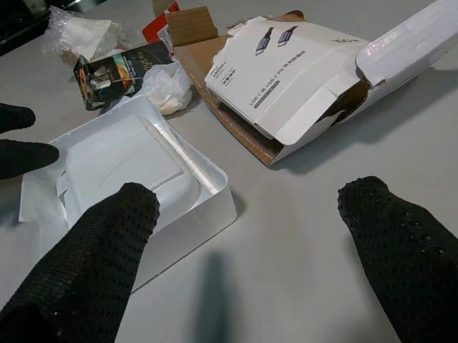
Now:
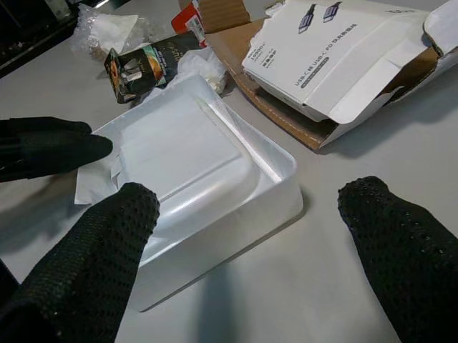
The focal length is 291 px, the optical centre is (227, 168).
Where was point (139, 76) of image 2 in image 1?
[108, 84]
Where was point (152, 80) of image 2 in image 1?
[121, 88]
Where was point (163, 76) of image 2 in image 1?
[132, 85]
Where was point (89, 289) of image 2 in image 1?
on the gripper
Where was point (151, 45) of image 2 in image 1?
[121, 53]
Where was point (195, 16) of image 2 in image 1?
[167, 26]
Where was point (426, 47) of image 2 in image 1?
[359, 79]
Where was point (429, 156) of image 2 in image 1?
[364, 175]
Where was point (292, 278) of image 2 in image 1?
[236, 287]
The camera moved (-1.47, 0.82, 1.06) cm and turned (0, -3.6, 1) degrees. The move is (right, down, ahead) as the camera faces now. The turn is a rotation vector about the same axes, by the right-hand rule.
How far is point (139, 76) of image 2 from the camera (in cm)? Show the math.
Match in image 1: (108, 84)
Lens distortion: small
Without the rotation = (108, 84) rotated by (0, 3.6, -1) degrees = (127, 88)
Parallax in x = 127 − 139 = -12 px
Pixels from centre = 127 − 227 = -100 px
Depth = (focal length × move right − pixels from centre × move ahead) ÷ parallax = (291 × (-1.47) − (-100) × 1.06) ÷ (-12) = (-427.77 − (-106)) ÷ (-12) = -321.77 ÷ (-12) = 26.8 cm
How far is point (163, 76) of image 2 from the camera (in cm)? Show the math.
Match in image 1: (132, 85)
Lens distortion: small
Without the rotation = (132, 85) rotated by (0, 3.6, -1) degrees = (150, 88)
Parallax in x = 150 − 163 = -13 px
Pixels from centre = 150 − 227 = -77 px
Depth = (focal length × move right − pixels from centre × move ahead) ÷ parallax = (291 × (-1.47) − (-77) × 1.06) ÷ (-13) = (-427.77 − (-81.62)) ÷ (-13) = -346.15 ÷ (-13) = 26.6 cm
